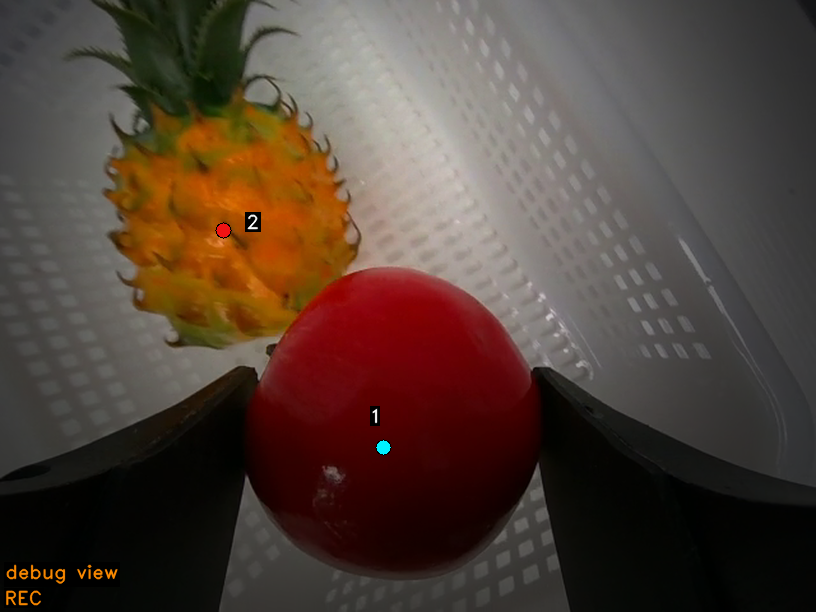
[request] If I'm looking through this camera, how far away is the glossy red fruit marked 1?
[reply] 0.104 meters
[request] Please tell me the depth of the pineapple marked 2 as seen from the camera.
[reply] 0.186 meters
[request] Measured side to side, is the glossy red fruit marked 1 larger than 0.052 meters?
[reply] yes
